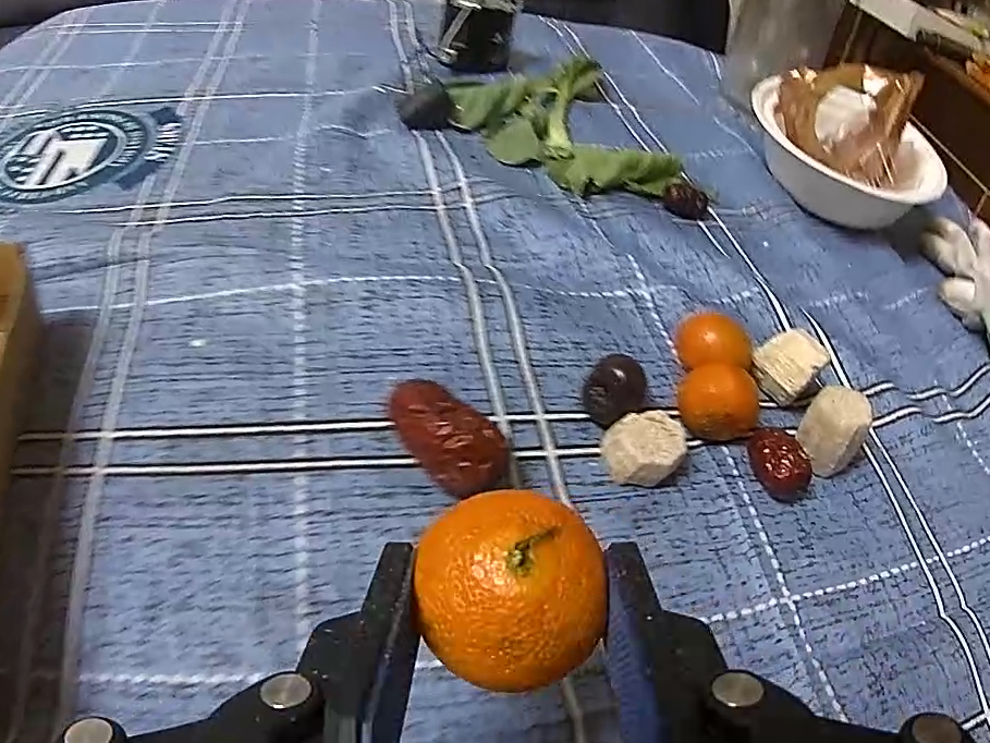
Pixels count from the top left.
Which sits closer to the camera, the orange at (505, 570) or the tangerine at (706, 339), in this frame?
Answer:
the orange
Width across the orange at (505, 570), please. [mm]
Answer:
32 mm
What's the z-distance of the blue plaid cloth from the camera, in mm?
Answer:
282 mm
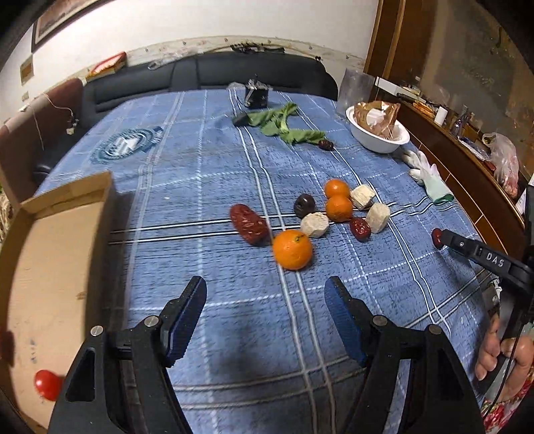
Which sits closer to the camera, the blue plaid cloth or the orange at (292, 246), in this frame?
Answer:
the blue plaid cloth
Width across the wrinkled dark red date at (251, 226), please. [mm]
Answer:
24 mm
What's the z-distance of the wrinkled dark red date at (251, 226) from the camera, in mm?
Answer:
183 mm
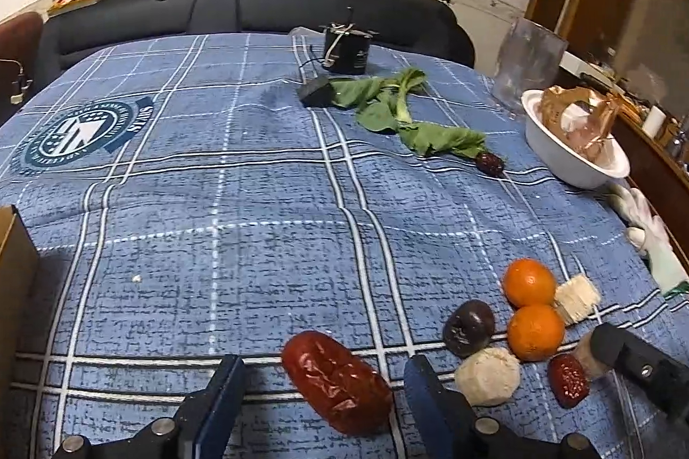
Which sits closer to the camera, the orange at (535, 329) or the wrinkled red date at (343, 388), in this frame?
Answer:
the wrinkled red date
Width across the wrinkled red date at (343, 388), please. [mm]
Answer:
24 mm
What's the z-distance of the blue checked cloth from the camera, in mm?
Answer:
171 mm
